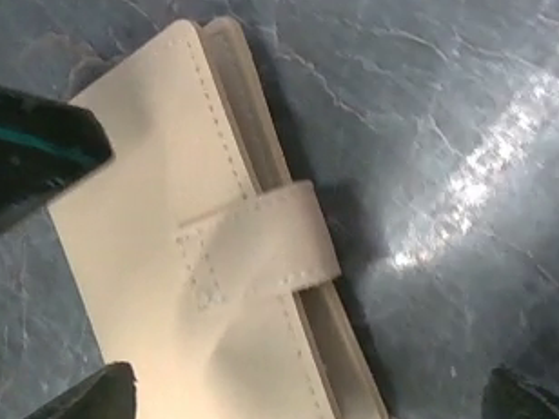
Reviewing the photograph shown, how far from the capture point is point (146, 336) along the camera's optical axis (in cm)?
18.0

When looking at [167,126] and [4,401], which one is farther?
[4,401]

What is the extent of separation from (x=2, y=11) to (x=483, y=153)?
15.5 cm

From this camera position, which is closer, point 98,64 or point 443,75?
point 443,75

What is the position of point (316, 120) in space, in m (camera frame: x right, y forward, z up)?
(0.009, 0.168, 0.020)

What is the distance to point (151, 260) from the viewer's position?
6.90 inches

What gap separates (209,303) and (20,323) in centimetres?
10.1

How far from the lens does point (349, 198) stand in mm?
165

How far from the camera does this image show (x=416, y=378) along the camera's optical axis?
15.9 centimetres

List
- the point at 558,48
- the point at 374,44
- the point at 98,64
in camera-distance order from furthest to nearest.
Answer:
the point at 98,64 > the point at 374,44 > the point at 558,48

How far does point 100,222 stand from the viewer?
0.184m

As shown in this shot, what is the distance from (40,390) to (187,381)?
8.6 cm

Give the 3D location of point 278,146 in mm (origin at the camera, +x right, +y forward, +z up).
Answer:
(0, 172, 15)

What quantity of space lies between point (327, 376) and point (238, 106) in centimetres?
6.6

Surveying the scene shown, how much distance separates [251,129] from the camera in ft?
0.554

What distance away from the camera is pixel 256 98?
17.3 centimetres

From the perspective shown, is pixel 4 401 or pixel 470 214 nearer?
pixel 470 214

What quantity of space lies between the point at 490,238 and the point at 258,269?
0.050 metres

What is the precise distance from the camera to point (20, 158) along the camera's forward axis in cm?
14.4

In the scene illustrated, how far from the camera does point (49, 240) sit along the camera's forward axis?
224 mm

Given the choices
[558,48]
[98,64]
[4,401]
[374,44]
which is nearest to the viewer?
[558,48]

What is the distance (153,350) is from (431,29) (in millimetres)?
101

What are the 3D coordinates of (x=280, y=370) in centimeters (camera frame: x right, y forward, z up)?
(0.0, 15.7, -3.6)
